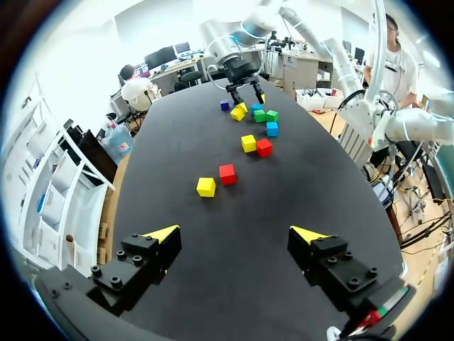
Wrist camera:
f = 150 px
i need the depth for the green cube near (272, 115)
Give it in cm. 42.7 cm
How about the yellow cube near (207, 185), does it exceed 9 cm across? no
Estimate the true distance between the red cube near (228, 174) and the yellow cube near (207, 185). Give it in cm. 4.8 cm
